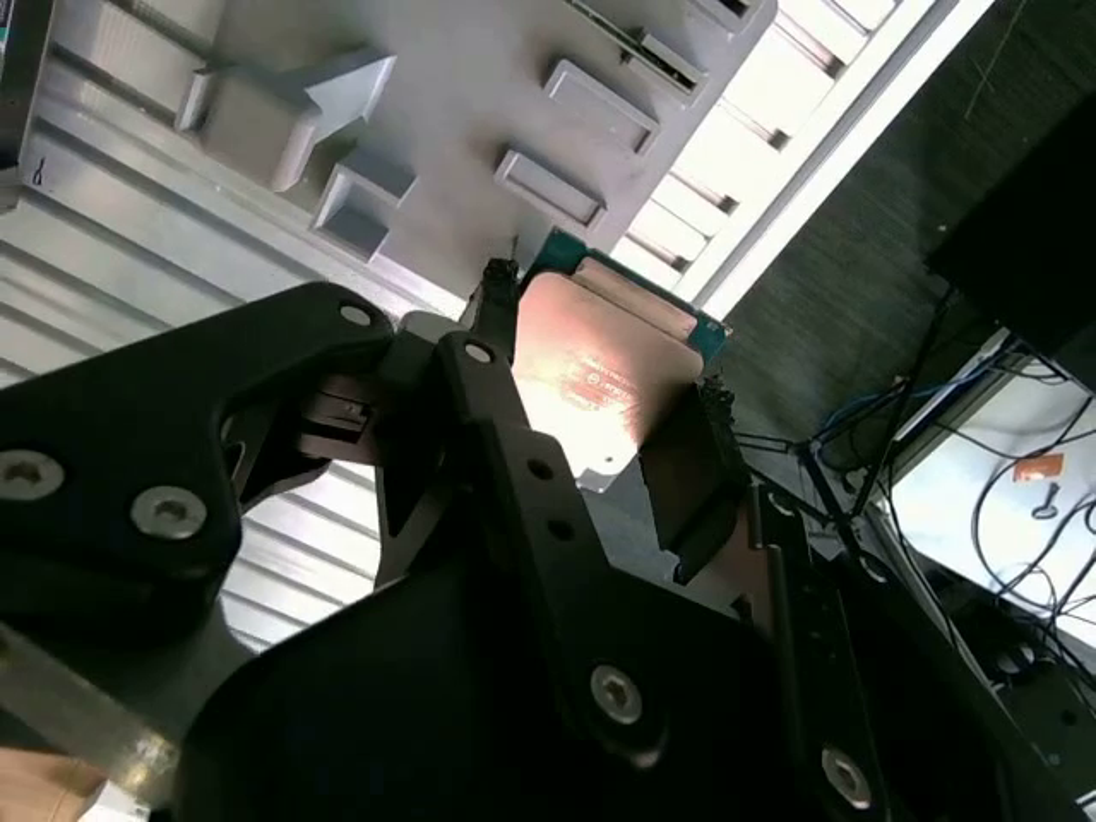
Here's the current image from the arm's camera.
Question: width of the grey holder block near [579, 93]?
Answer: The grey holder block near [579, 93]: about 19 millimetres.

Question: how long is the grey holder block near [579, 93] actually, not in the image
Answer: That's around 56 millimetres.

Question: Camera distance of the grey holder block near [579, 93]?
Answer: It's 318 millimetres away.

